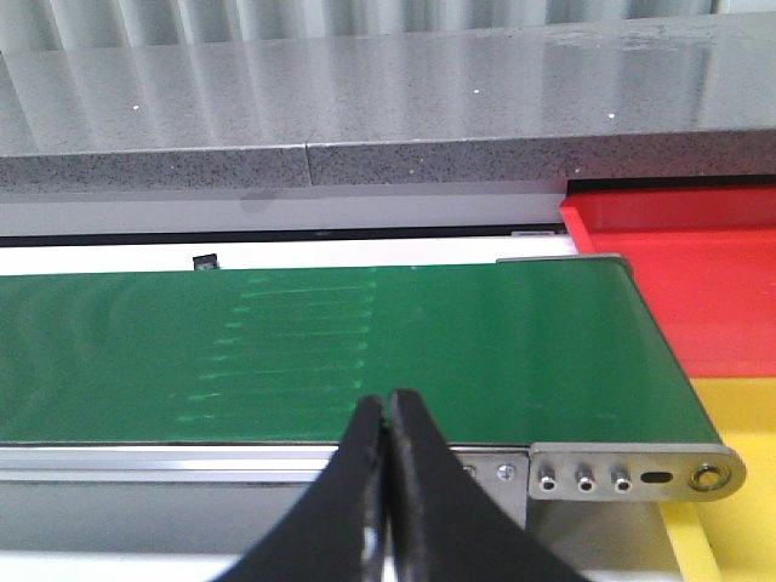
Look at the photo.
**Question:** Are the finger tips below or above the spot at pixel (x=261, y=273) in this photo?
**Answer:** The finger tips appear below the spot at pixel (x=261, y=273) in the photo.

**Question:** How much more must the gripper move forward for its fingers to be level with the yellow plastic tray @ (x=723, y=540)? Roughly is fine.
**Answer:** 11 cm from the fingertips.

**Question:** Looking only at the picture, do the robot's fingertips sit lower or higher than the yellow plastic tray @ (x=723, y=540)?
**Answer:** In the picture, the robot's fingertips appear higher than the yellow plastic tray @ (x=723, y=540).

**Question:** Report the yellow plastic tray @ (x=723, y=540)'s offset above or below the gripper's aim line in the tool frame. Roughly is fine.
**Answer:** Offset is 13 cm down.

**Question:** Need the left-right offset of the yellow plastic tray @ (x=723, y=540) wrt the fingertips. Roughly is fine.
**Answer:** From here, 15 cm right.

